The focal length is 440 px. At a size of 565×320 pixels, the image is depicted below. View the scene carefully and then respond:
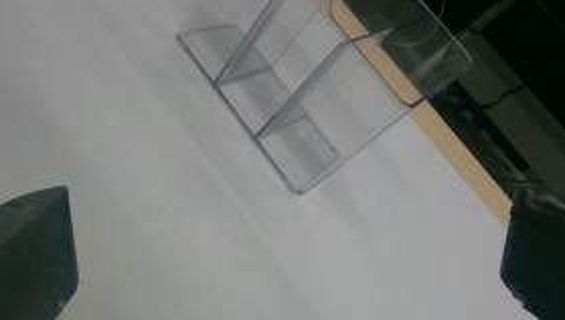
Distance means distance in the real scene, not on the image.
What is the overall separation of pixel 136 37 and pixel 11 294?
0.211 metres

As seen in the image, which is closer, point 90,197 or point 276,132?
point 90,197

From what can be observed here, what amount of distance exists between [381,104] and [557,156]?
147.7cm

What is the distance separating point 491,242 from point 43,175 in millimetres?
315

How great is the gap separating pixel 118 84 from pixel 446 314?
0.234 meters

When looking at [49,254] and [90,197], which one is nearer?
[49,254]

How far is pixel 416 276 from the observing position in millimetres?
276

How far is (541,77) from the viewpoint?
1.568 m

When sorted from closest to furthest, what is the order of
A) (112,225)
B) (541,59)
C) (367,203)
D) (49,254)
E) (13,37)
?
(49,254), (112,225), (13,37), (367,203), (541,59)

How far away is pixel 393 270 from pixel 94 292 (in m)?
0.175

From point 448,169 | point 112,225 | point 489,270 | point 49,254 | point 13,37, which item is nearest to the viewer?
point 49,254

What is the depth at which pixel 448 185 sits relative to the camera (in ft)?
1.172

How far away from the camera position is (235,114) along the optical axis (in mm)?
259

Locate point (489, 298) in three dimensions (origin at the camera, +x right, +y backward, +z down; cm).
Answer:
(14.0, -30.7, 9.5)

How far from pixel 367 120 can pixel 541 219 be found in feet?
0.439

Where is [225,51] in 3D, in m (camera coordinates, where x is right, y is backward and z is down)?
(-0.032, -0.249, -0.061)

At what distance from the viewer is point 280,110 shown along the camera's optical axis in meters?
0.238

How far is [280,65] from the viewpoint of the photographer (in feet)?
0.750

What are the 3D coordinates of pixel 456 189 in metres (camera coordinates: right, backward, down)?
(0.138, -0.361, 0.024)

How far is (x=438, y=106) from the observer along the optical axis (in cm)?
195.1

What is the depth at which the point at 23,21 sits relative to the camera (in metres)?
0.211

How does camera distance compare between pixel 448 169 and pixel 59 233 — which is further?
pixel 448 169

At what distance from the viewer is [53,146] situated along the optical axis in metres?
0.185
